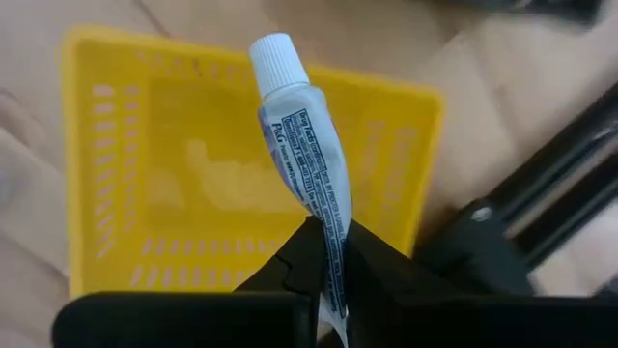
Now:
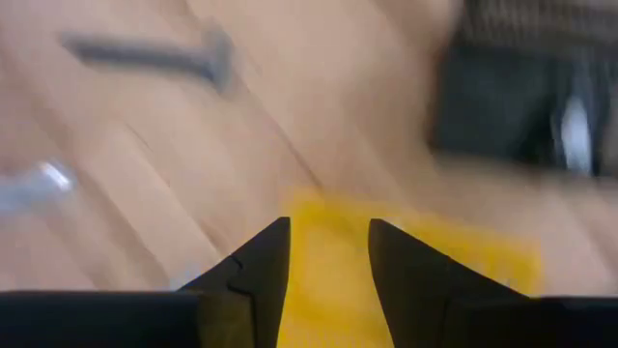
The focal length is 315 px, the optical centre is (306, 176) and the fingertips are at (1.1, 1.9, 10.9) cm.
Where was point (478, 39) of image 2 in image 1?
out of view
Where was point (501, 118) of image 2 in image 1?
out of view
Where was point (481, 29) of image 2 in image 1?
out of view
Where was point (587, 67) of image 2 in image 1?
out of view
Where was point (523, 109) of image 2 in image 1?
out of view
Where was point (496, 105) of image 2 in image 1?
out of view
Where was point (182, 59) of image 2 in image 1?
out of view
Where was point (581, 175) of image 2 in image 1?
[498, 13]
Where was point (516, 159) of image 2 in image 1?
out of view
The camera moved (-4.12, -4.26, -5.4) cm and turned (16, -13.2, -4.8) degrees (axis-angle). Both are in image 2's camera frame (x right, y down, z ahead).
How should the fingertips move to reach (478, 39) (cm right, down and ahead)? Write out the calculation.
In image 1: out of view, so can't triangulate
Depth by eye ~ 21.0 cm
Right of the camera = (x - centre x) * depth / focal length = (478 - 306) * 21.0 / 315 = 11.5 cm
Down from the camera = (y - centre y) * depth / focal length = (39 - 176) * 21.0 / 315 = -9.1 cm
Offset = (right, down, depth) - fingertips = (11.5, -9.1, 21.0) - (1.1, 1.9, 10.9) = (10.4, -11.0, 10.1) cm
Is that point where the fingertips would close? no
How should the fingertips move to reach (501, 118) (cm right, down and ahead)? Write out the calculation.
In image 1: out of view, so can't triangulate
Depth by eye ~ 22.7 cm
Right of the camera = (x - centre x) * depth / focal length = (501 - 306) * 22.7 / 315 = 14.1 cm
Down from the camera = (y - centre y) * depth / focal length = (118 - 176) * 22.7 / 315 = -4.2 cm
Offset = (right, down, depth) - fingertips = (14.1, -4.2, 22.7) - (1.1, 1.9, 10.9) = (13.0, -6.1, 11.8) cm
Is that point where the fingertips would close? no
